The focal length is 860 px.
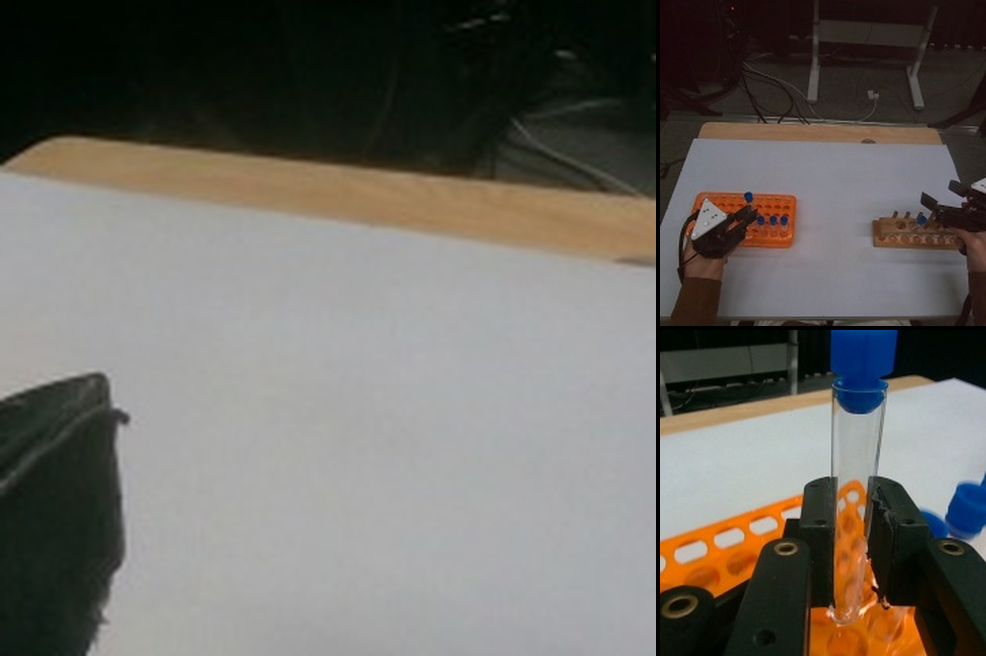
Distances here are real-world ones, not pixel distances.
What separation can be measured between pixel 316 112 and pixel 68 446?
1679 mm

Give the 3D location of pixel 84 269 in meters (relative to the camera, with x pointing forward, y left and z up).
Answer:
(0.523, 0.142, 0.034)

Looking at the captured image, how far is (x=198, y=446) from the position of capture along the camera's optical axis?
1.218ft

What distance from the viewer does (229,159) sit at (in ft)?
2.160

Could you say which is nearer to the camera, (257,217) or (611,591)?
(611,591)

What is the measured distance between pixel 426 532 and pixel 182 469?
0.368 ft

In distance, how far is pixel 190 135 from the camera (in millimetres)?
1791

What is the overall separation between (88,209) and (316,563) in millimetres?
363

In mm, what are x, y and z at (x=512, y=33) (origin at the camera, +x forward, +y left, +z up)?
(1949, -426, 673)

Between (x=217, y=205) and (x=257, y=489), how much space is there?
0.257 meters

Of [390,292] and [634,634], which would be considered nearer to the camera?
[634,634]

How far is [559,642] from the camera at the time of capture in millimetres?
255

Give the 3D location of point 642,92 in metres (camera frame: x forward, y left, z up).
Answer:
(1.619, -0.610, 0.457)

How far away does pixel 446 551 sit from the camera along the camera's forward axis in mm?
295

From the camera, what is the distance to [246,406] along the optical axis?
38.5cm

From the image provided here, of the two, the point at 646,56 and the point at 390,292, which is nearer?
the point at 390,292

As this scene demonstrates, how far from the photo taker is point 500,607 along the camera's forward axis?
0.271m

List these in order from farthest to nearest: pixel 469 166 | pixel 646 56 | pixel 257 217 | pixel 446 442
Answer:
1. pixel 469 166
2. pixel 646 56
3. pixel 257 217
4. pixel 446 442

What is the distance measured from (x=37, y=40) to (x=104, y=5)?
187mm

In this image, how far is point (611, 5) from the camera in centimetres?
172.8

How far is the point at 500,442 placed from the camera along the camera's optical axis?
13.07 inches

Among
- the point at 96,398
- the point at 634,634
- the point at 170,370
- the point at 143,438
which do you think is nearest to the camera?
the point at 96,398

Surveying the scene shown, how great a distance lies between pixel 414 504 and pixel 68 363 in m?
0.214
